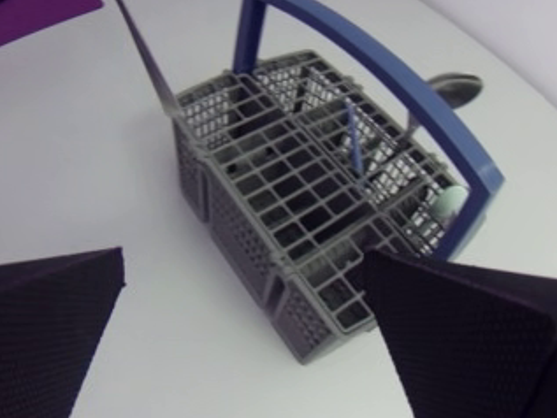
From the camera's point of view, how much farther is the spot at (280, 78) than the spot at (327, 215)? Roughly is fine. approximately 8 centimetres
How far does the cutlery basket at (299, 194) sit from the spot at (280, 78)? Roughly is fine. approximately 13 centimetres
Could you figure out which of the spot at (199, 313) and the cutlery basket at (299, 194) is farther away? the spot at (199, 313)
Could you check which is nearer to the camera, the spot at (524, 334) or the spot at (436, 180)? the spot at (524, 334)
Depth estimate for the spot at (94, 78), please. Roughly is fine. approximately 46 centimetres
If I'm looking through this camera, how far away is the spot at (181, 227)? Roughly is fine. approximately 37 centimetres
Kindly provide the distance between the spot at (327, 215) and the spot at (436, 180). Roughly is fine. approximately 10 centimetres
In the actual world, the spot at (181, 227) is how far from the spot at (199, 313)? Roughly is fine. approximately 9 centimetres
